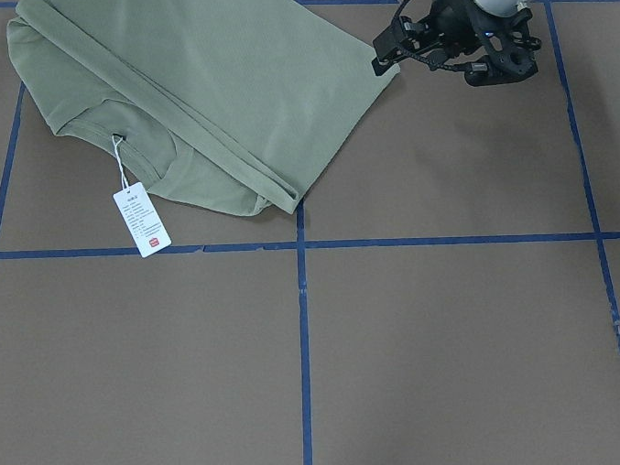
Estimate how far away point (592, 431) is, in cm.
74.8
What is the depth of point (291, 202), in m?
0.82
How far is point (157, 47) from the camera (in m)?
0.94
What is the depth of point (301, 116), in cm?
89.8
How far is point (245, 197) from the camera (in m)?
0.85
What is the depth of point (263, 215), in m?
0.85
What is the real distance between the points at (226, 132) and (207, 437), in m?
0.39
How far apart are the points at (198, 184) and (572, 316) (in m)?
0.52
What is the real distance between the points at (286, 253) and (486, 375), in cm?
29.4
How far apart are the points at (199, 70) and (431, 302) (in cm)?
46.8
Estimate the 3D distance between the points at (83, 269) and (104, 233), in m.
0.05
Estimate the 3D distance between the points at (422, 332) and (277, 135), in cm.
32.8
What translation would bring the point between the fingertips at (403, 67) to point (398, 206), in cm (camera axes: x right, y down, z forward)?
-0.2, 18.1, 5.0
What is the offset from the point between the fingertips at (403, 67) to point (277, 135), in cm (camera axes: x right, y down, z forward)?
-16.8, 8.5, 7.4
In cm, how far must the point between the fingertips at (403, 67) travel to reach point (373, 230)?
21.9
